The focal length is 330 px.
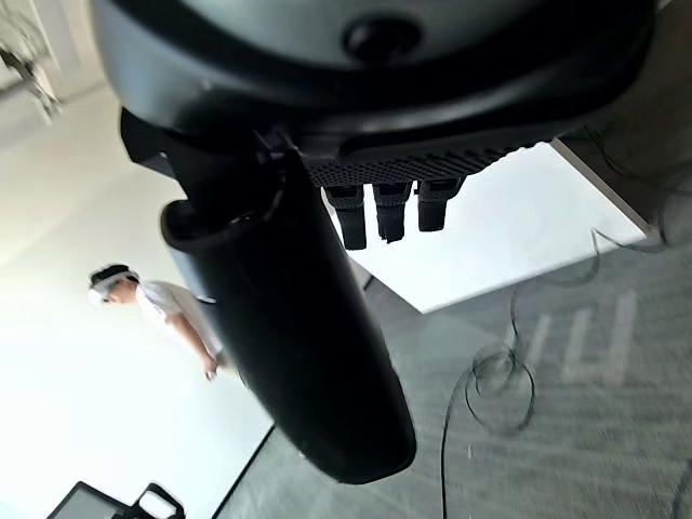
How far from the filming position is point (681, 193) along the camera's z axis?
0.845 m

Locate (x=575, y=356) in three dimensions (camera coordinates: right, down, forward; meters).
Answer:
(0.576, 0.214, 0.814)

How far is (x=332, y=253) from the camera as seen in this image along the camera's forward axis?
0.066m

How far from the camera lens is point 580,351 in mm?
809

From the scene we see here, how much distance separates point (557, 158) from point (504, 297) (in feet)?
1.752

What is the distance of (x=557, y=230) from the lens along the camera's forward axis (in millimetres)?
1010

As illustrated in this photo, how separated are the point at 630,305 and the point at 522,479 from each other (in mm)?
481

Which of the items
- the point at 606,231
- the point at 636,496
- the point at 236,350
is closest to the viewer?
the point at 236,350

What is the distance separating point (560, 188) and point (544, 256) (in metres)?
0.264

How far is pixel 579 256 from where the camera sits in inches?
40.55

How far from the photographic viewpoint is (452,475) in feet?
2.913

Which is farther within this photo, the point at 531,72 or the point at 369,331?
the point at 369,331

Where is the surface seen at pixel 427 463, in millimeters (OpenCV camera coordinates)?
(252, 586, 993)

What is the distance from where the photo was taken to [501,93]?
1.88 inches

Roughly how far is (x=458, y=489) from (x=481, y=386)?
29.7 cm

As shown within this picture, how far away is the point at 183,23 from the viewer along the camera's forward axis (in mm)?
40

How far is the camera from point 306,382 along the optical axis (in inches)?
2.63

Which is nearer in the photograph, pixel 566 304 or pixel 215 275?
pixel 215 275

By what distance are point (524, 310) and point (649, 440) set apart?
52.5cm

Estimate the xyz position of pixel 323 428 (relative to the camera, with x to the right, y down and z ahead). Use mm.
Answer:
(-5, 34, 70)

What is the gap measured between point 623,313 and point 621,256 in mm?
198

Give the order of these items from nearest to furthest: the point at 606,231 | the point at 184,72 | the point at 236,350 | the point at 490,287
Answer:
the point at 184,72, the point at 236,350, the point at 606,231, the point at 490,287

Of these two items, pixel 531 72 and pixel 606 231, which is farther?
pixel 606 231
